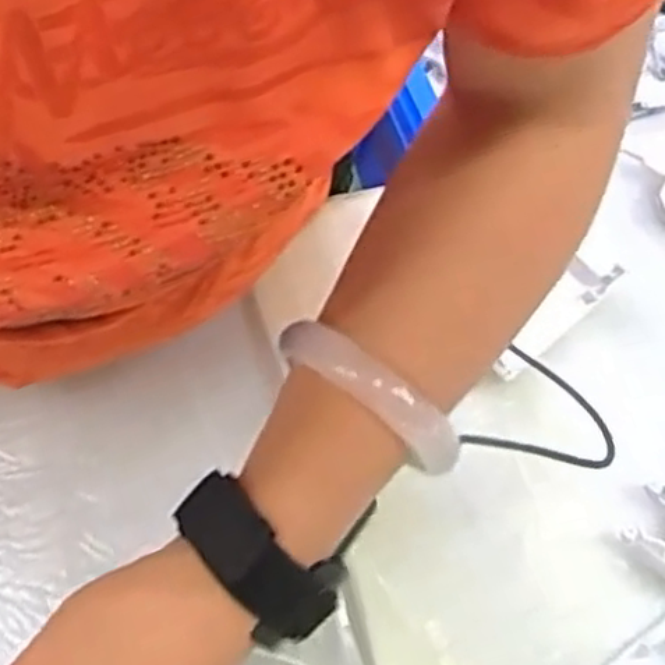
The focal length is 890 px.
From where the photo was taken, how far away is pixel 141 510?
0.437m

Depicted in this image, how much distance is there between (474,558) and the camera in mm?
458

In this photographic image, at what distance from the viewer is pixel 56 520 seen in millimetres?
434

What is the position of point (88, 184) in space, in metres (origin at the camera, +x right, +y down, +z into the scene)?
(-0.064, -0.039, 0.225)

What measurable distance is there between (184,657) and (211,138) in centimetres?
16.4

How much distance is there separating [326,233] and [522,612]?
0.684ft

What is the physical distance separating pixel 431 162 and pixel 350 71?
105 mm

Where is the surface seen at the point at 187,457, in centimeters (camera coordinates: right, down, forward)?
(-7.2, 6.0, 44.6)

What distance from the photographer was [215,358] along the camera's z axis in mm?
470

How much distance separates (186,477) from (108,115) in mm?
266

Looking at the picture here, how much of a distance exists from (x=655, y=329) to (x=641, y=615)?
150 mm

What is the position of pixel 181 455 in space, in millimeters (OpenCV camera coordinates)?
(-75, 59, 446)

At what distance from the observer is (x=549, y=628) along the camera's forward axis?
1.469 ft

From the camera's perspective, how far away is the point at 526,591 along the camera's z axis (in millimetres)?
454

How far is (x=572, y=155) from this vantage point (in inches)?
11.67

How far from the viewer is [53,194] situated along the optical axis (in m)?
0.224

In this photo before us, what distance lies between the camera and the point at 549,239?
1.004ft

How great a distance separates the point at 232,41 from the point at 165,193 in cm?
4.7
